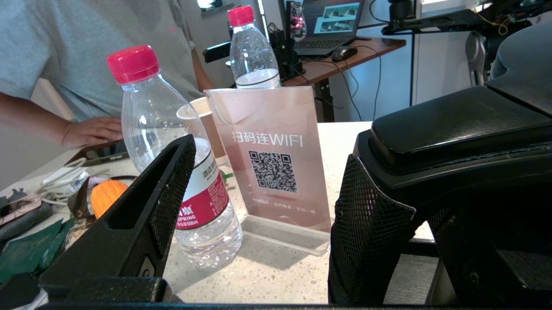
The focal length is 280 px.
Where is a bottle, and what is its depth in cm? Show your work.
Position in the image: (253, 63)
Edges: (230, 50), (270, 45)
Apparent size = sqrt((270 - 230)**2 + (50 - 45)**2) = 40 px
Real size ~ 5.3 cm
Depth = focal length * real size / apparent size = 280 * 5.3 / 40 = 37.1 cm
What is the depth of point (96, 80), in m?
0.645
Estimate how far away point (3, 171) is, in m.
1.301
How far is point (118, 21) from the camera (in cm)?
64.5
